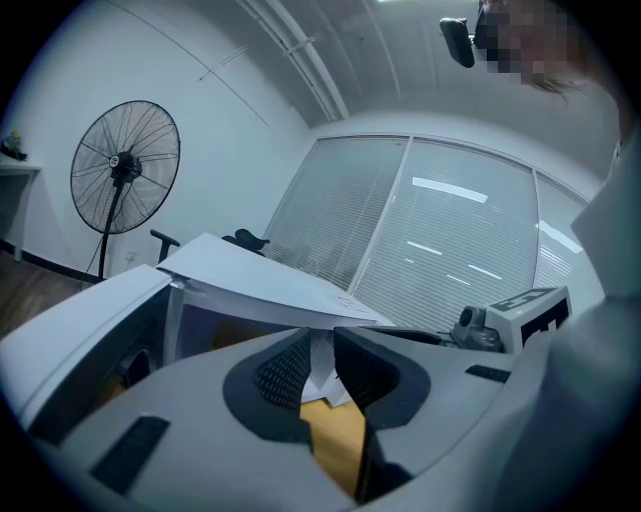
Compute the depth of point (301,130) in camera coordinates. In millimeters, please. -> Point (301,130) has a depth from the camera of 1640 millimeters.
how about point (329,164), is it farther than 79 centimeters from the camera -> Yep.
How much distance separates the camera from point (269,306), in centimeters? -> From the lens, point (269,306) is about 16.2 centimeters away.
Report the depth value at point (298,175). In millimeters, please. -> Point (298,175) appears at a camera distance of 1580 millimeters.
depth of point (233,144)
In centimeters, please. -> The z-distance from the camera to point (233,144) is 113.9 centimeters.
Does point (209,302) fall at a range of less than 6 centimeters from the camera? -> Nope.
